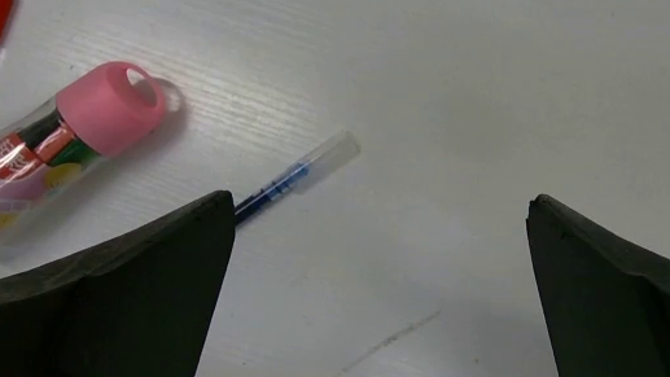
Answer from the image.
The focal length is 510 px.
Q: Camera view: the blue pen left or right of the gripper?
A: left
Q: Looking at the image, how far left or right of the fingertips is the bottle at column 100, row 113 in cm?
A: 14.3 to the left
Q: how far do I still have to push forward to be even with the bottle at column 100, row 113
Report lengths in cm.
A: 8.8
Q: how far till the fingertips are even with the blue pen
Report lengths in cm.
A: 10.1
